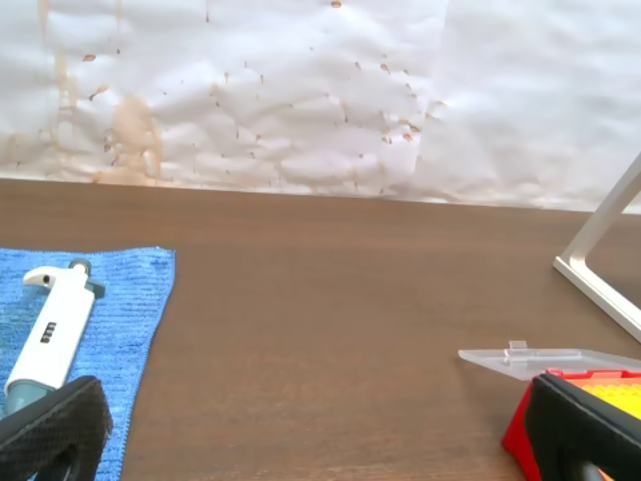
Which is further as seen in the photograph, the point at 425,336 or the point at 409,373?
the point at 425,336

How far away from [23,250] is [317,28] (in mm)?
415

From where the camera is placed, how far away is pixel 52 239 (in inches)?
17.29

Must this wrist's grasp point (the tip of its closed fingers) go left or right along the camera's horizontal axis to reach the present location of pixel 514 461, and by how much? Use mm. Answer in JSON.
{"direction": "right", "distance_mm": 132}

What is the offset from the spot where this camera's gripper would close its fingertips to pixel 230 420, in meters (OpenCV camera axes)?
(-0.057, 0.083, 0.189)

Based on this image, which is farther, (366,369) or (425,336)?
(425,336)

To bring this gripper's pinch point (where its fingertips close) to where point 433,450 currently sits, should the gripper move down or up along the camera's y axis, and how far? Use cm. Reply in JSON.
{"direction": "down", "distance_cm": 10.3}

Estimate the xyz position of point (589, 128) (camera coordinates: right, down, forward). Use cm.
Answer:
(40.7, -16.9, 66.6)

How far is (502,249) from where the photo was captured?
0.560 meters

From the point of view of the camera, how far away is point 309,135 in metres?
0.596

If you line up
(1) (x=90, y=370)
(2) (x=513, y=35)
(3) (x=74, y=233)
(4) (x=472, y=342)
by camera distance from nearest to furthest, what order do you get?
(1) (x=90, y=370) → (4) (x=472, y=342) → (3) (x=74, y=233) → (2) (x=513, y=35)

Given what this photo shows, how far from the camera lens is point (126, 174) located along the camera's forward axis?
0.578 metres

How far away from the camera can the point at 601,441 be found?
7.1cm

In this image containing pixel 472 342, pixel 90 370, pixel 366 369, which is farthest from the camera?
pixel 472 342

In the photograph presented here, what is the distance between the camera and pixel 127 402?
11.05 inches

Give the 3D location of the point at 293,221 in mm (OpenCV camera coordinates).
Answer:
(-35, -25, 552)

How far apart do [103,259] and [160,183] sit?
7.99 inches

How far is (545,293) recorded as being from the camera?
48.1 cm

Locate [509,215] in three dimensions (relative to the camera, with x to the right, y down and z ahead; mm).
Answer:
(283, -37, 658)

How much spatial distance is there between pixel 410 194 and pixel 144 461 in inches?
20.31

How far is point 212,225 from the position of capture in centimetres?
51.4

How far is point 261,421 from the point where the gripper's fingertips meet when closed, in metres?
0.213

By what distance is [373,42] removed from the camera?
1.822 ft

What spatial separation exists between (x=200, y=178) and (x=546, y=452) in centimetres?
56.9

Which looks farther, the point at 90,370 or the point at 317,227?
the point at 317,227

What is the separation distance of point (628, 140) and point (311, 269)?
568 mm

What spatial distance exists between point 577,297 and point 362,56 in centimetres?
38.4
